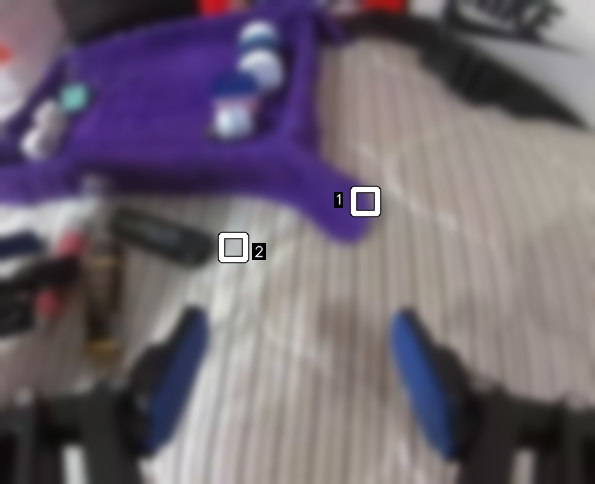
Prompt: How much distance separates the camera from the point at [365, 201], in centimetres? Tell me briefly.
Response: Around 18.6 centimeters.

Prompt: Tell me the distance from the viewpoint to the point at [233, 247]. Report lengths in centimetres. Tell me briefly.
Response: It's 20.2 centimeters away.

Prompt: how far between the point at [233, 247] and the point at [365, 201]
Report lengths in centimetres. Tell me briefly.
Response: About 8.1 centimeters.

